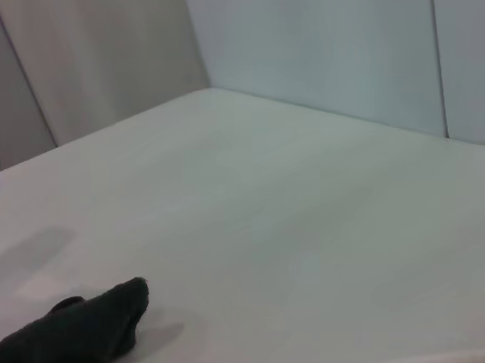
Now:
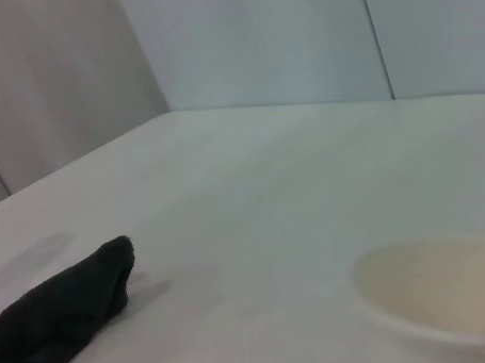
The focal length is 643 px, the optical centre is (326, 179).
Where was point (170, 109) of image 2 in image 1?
[210, 84]
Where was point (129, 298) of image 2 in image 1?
[137, 340]
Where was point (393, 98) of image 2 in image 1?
[448, 137]
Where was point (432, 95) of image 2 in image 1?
out of view
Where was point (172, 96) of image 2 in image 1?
[214, 72]
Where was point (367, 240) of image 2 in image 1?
[398, 332]
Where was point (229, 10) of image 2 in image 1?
[289, 4]
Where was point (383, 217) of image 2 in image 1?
[418, 304]
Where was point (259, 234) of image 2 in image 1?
[283, 287]
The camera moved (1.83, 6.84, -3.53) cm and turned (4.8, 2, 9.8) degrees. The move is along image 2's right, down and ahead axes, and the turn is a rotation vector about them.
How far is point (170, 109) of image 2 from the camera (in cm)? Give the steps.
Same point in image 1: (210, 84)
Lens distortion: small
Without the rotation = (210, 84) rotated by (-4.8, -2, -9.8) degrees = (178, 161)
Shift in y = 161 − 109 = 52 px
Pixels from centre = 161 − 179 = -18 px
Depth = (focal length × move down − pixels from centre × move ahead) / shift = (643 × 6.84 − (-18) × (-3.53)) / 52 = (4398.12 − 63.54) / 52 = 4334.58 / 52 = 83.4 cm
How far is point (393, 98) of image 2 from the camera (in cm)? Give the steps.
Same point in image 1: (448, 137)
Lens distortion: small
Without the rotation = (448, 137) rotated by (-4.8, -2, -9.8) degrees = (420, 173)
Shift in y = 173 − 98 = 75 px
Pixels from centre = 173 − 179 = -6 px
Depth = (focal length × move down − pixels from centre × move ahead) / shift = (643 × 6.84 − (-6) × (-3.53)) / 75 = (4398.12 − 21.18) / 75 = 4376.94 / 75 = 58.4 cm
